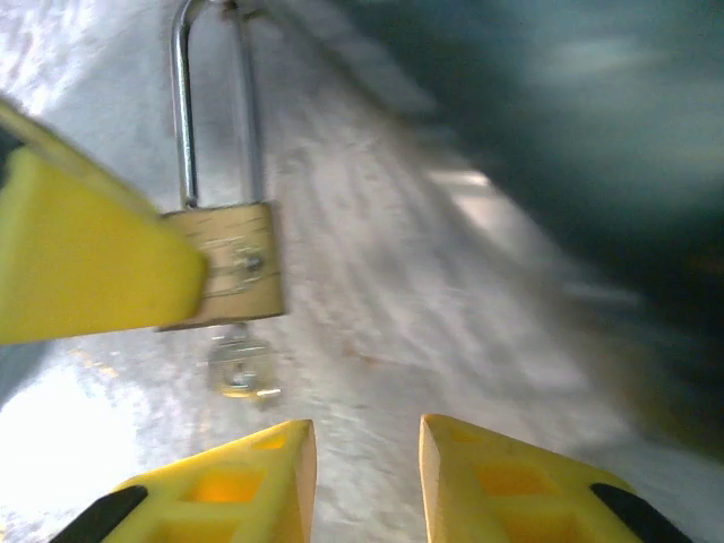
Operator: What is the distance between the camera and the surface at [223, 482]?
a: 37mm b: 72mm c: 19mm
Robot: b
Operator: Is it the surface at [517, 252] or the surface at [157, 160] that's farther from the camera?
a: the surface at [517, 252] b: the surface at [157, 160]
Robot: b
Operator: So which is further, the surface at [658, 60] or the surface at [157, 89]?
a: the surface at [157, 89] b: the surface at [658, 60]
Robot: a
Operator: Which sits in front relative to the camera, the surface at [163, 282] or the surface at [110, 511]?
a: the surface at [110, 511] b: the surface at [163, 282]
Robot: a
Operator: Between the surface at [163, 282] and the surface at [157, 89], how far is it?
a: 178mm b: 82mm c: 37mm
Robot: a
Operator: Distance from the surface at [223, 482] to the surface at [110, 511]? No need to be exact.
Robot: 18mm.
